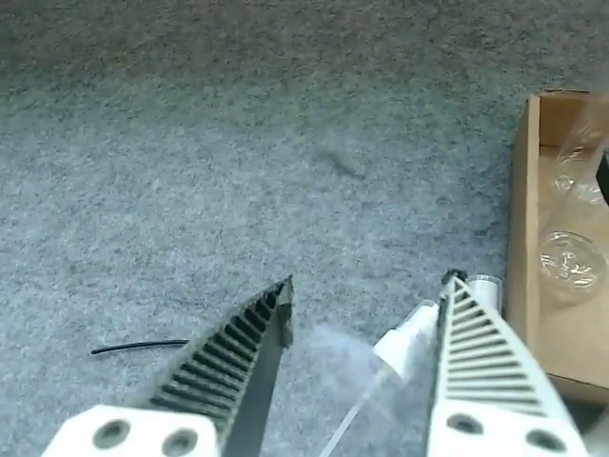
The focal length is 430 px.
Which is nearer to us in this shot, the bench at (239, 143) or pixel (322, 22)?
It's the bench at (239, 143).

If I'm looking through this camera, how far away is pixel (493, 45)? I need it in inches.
Maybe 12.4 in.

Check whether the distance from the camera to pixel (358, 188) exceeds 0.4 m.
No

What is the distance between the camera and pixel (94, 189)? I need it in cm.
The depth is 29.8 cm.

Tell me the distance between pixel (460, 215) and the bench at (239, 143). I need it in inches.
~6.1 in

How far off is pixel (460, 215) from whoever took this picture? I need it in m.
Close to 0.253 m.

